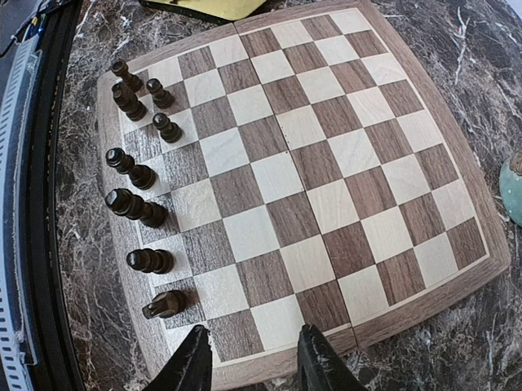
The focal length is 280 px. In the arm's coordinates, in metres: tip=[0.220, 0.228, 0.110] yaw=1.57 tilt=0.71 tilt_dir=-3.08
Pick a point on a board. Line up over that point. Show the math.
Board: pixel (321, 189)
Going straight down, the gripper lands at: (261, 310)
Gap right in the image ≈ 0.041 m
Gap up in the image ≈ 0.077 m
Image right, in the arm's axes = (cos(yaw), sin(yaw)) = (cos(1.57), sin(1.57)) = (0.001, 1.000)
Image up, in the arm's axes = (-sin(yaw), cos(yaw)) = (-1.000, 0.001)
Move = gap right * image right + gap up * image up = 0.041 * (0.001, 1.000) + 0.077 * (-1.000, 0.001) = (-0.077, 0.041) m
Target = tip + move = (0.220, 0.228) + (-0.077, 0.041) = (0.143, 0.269) m
Distance to move = sqrt((-0.077)^2 + 0.041^2) = 0.087 m
Lined up before the move (within 0.02 m)? 0.087 >= 0.02, so no
